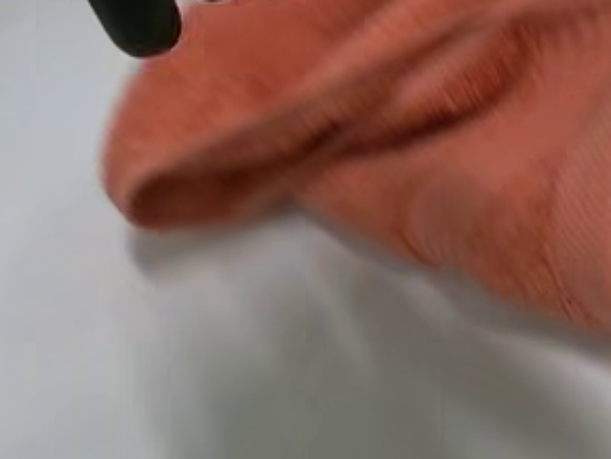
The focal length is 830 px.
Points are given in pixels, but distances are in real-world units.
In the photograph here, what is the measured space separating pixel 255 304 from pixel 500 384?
10.7 centimetres

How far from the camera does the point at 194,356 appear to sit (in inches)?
12.96

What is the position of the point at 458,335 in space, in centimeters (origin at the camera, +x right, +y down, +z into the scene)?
(5.4, 3.8, 29.2)

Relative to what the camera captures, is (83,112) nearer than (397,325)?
No

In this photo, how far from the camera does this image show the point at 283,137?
33.9 cm

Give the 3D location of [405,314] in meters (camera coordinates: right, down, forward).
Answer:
(0.037, 0.031, 0.307)

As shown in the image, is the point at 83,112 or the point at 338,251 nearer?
the point at 338,251

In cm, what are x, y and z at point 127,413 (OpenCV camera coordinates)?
(-6.4, 6.8, 32.3)

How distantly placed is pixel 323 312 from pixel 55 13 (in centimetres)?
36.1

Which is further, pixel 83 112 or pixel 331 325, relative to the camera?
pixel 83 112

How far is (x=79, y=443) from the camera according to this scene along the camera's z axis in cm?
32.2

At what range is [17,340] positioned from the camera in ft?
1.219

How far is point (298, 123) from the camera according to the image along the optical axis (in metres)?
0.335

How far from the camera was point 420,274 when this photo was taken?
31.6 cm

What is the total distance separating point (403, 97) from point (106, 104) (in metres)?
0.217

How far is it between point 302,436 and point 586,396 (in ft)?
0.317

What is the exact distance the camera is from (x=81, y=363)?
0.349 metres

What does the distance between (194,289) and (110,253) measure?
0.057 metres

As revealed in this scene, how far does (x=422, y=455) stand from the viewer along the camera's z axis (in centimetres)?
26.8

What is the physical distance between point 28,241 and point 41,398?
99 mm

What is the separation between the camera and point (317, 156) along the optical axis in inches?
13.57
